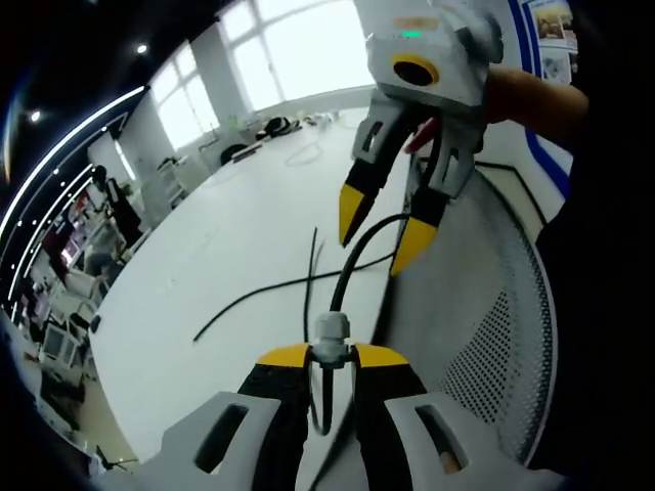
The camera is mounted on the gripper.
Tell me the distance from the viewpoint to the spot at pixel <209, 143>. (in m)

2.63 metres

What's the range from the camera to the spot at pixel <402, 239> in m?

0.14 metres

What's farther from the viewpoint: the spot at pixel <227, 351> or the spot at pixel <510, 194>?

The spot at pixel <510, 194>

